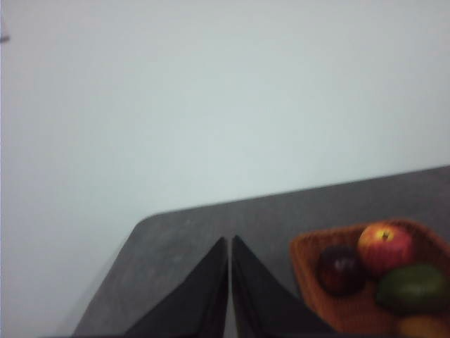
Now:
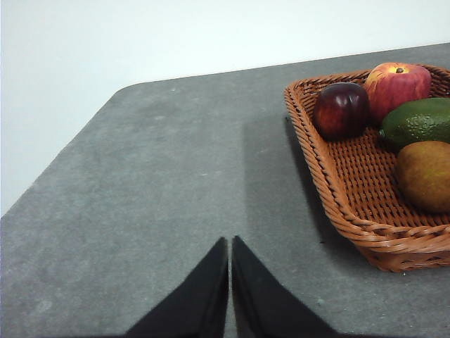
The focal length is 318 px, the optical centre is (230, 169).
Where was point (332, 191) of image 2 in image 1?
out of view
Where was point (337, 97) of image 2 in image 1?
[336, 262]
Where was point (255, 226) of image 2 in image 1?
out of view
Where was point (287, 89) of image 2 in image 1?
[291, 244]
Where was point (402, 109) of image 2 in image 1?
[393, 278]
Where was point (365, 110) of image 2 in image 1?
[362, 270]
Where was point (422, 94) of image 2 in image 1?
[409, 260]
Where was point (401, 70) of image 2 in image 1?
[387, 236]
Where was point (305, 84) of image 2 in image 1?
[307, 239]
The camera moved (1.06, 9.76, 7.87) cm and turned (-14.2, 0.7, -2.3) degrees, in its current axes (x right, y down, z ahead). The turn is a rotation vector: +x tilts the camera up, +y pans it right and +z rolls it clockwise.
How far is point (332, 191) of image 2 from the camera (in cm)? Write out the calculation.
Match in image 1: out of view, so can't triangulate
Depth by eye ≈ 23.2 cm
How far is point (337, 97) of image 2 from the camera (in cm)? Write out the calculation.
Match in image 1: (336, 262)
Lens distortion: small
Without the rotation = (336, 262) rotated by (14.2, -0.7, 2.3) degrees = (325, 184)
Disparity in y = 184 - 97 = 87 px
Pixels from centre = 184 - 169 = 15 px
Depth = (focal length · move down - pixels from centre · move ahead) / disparity = (318 · 9.76 - 15 · 7.87) / 87 = (3103.68 - 118.05) / 87 = 2985.63 / 87 = 34.3 cm
